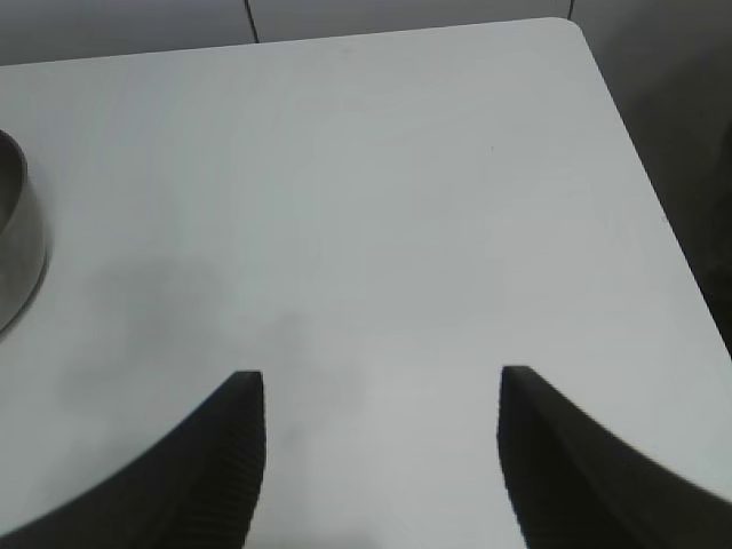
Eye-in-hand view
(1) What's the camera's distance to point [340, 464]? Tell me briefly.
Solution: Its depth is about 31.4cm.
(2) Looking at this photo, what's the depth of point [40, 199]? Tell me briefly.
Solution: Depth: 45.4cm.
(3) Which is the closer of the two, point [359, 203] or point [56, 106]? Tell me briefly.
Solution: I'd say point [359, 203].
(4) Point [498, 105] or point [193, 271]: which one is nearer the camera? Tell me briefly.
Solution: Point [193, 271] sits closer.
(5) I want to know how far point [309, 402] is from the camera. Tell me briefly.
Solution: Looks like 33.7cm.
